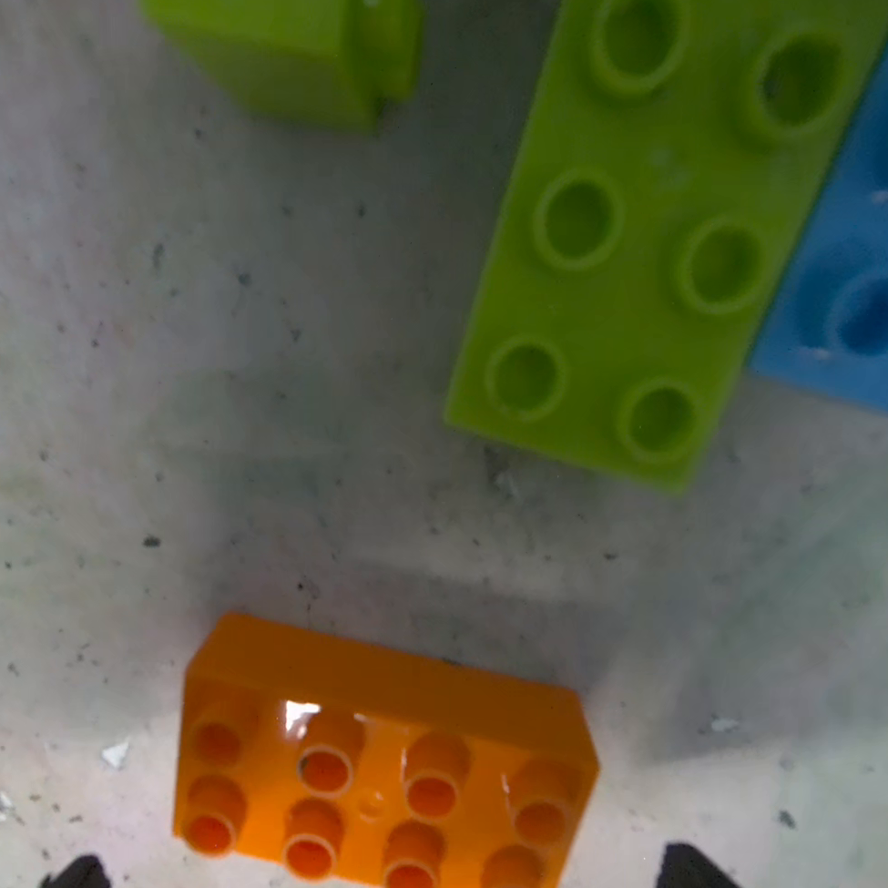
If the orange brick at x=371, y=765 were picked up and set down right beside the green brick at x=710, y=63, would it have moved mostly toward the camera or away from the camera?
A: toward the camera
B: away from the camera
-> A
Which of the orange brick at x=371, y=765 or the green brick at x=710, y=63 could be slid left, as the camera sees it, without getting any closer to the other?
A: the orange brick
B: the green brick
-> A
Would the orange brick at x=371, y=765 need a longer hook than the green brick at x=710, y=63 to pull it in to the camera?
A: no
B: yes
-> B
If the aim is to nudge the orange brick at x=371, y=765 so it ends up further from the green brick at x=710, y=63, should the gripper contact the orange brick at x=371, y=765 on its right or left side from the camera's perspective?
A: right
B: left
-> A
